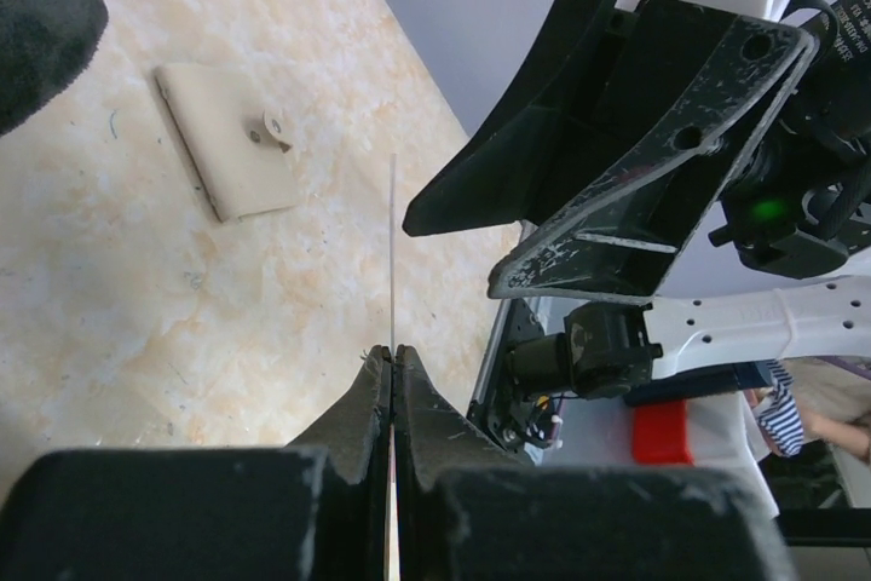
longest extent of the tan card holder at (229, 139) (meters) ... 0.105
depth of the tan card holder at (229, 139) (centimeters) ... 34.3
